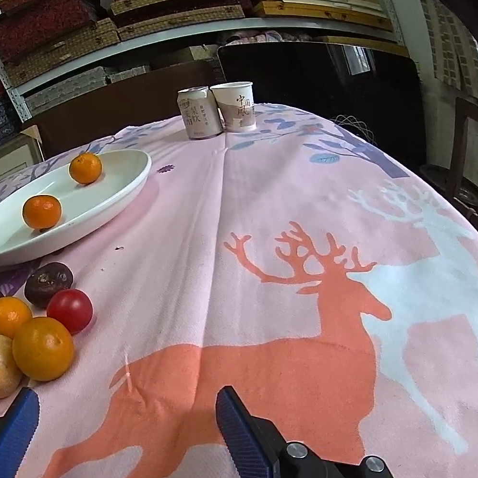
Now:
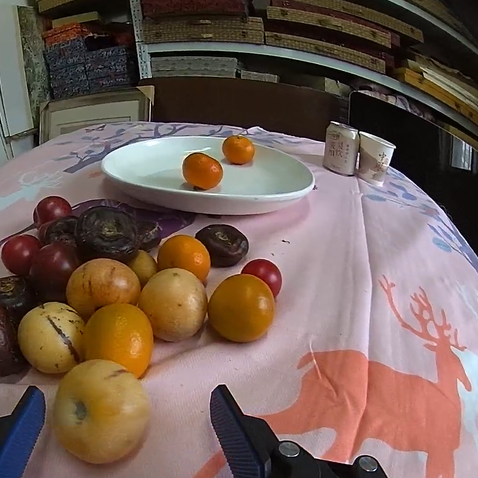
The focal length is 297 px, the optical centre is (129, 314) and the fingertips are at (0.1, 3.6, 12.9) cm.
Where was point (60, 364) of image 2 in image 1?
out of view
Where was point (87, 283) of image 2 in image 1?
out of view
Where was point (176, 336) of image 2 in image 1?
out of view
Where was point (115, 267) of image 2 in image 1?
out of view
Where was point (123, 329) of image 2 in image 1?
out of view
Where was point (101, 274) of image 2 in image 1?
out of view
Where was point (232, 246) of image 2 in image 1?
[51, 284]
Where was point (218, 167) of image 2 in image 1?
[53, 201]
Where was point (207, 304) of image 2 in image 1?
[14, 358]
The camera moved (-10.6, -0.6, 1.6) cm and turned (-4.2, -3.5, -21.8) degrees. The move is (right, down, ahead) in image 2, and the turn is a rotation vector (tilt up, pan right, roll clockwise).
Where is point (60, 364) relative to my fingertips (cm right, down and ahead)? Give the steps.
Match in image 1: out of view, so can't triangulate
Depth by eye ≈ 14.7 cm
Right of the camera = (x - centre x) × depth / focal length = (60 - 129) × 14.7 / 297 = -3.4 cm
Down from the camera = (y - centre y) × depth / focal length = (364 - 314) × 14.7 / 297 = 2.5 cm
Offset = (right, down, depth) - fingertips = (-3.4, 2.5, 14.7) - (0.1, 3.6, 12.9) = (-3.5, -1.1, 1.8) cm
Between the fingers? no
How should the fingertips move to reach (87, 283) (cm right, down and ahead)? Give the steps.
Match in image 1: out of view, so can't triangulate
Depth by eye ≈ 15.6 cm
Right of the camera = (x - centre x) × depth / focal length = (87 - 129) × 15.6 / 297 = -2.2 cm
Down from the camera = (y - centre y) × depth / focal length = (283 - 314) × 15.6 / 297 = -1.6 cm
Offset = (right, down, depth) - fingertips = (-2.2, -1.6, 15.6) - (0.1, 3.6, 12.9) = (-2.3, -5.2, 2.7) cm
Between the fingers? no
